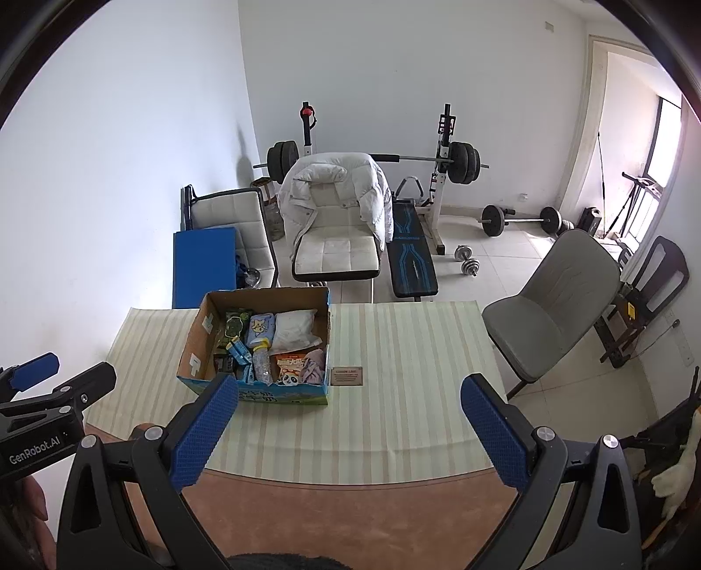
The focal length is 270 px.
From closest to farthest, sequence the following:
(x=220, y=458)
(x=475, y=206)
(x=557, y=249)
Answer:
(x=220, y=458) < (x=557, y=249) < (x=475, y=206)

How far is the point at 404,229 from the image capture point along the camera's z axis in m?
1.85

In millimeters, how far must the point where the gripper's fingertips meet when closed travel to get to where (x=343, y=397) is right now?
469

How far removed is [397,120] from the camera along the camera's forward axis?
172.6cm

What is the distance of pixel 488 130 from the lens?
170.0cm

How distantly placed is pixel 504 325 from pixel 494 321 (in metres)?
0.05

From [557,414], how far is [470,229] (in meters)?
1.69

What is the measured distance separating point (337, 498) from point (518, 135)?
2.61m

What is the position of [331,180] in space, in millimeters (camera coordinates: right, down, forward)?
(-92, -600, 1318)

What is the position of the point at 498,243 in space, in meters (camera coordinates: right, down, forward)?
(1.289, -0.460, 2.054)

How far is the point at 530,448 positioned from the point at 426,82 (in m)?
2.21

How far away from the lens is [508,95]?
1423 millimetres

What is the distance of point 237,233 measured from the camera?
3.840ft

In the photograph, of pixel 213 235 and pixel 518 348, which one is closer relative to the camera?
pixel 518 348

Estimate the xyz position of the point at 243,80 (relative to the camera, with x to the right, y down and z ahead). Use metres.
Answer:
(-0.785, -1.599, 1.420)

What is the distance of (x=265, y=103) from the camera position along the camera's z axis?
161.9cm

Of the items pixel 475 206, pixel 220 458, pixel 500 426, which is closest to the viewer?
pixel 500 426

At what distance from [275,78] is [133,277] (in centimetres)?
171.5

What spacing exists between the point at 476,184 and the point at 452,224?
45.3 centimetres

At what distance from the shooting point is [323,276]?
128.3 centimetres

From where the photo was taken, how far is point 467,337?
650 millimetres

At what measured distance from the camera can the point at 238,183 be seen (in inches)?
65.49

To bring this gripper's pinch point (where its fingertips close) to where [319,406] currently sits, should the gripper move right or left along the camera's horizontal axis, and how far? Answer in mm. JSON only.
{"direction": "left", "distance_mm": 65}

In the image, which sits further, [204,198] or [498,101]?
[498,101]

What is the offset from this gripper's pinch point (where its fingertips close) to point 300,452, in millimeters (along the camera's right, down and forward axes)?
(-99, 277, 346)

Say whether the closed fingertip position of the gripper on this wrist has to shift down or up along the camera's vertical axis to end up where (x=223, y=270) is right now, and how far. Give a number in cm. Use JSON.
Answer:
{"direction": "up", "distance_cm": 15.0}

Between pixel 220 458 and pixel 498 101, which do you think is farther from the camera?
pixel 498 101
